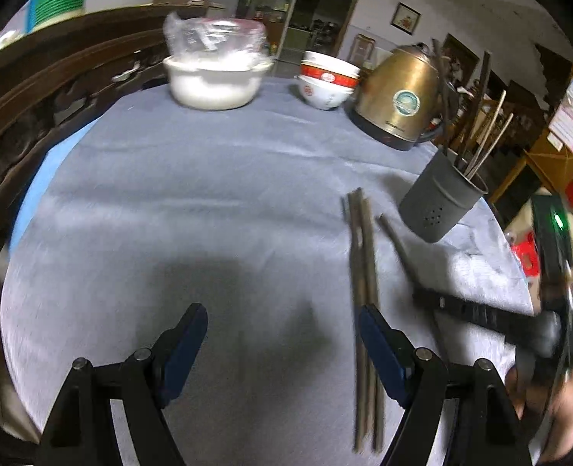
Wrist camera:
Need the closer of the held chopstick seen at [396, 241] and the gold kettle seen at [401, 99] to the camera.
The held chopstick.
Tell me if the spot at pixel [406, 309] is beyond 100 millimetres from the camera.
Yes.
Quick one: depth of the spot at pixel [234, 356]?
Roughly 137 millimetres.
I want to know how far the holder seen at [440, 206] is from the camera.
Roughly 222 millimetres.
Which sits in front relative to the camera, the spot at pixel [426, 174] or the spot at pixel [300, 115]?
The spot at pixel [426, 174].
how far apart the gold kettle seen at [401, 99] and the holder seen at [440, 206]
Roughly 248 millimetres.
